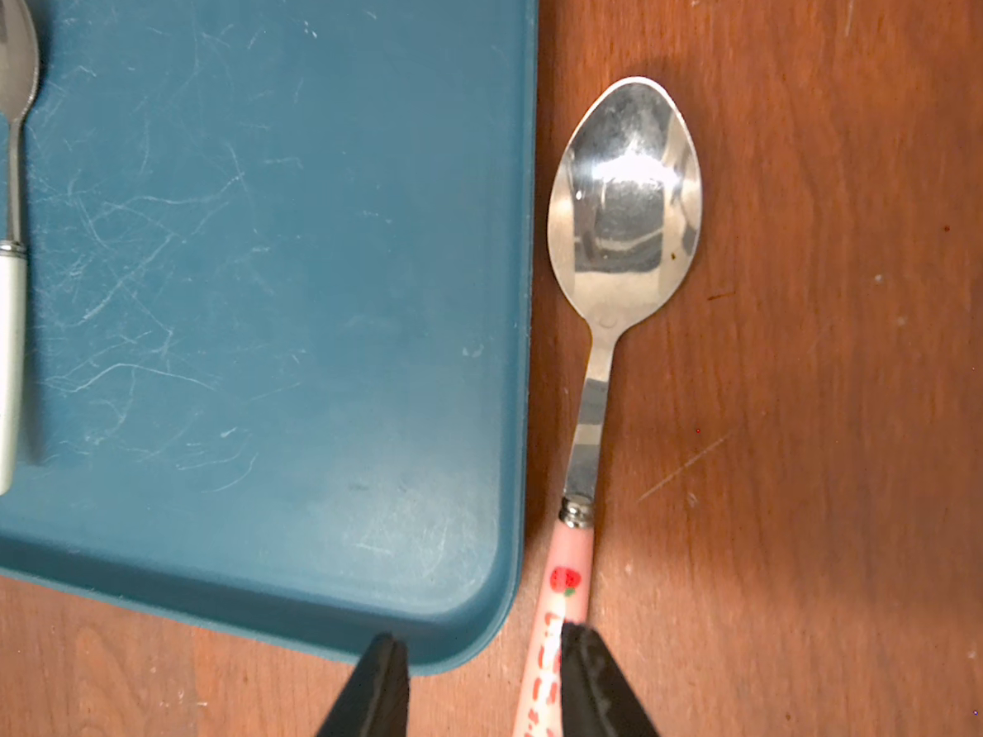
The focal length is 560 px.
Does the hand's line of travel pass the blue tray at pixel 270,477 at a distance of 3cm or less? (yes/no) No
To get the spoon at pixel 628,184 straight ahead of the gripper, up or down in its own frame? Up
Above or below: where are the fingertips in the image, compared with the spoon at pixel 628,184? Below
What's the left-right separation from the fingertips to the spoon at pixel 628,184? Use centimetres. Right by 2.9cm
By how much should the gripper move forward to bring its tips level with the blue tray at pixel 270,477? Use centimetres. ~7.2cm
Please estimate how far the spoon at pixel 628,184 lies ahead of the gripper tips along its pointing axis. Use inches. ~2.4in
